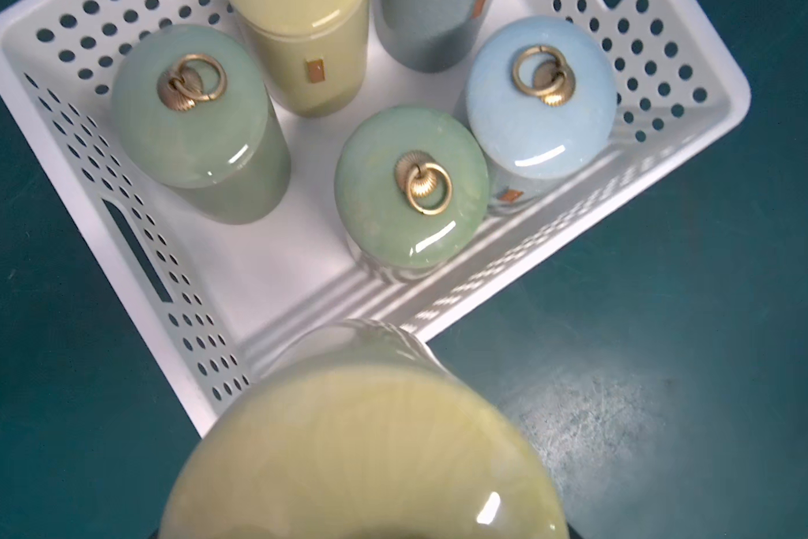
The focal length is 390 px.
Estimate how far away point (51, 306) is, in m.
0.274
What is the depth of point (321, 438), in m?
0.064
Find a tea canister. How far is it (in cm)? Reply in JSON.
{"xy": [360, 464], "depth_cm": 6.3}
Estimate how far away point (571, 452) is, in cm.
28.1
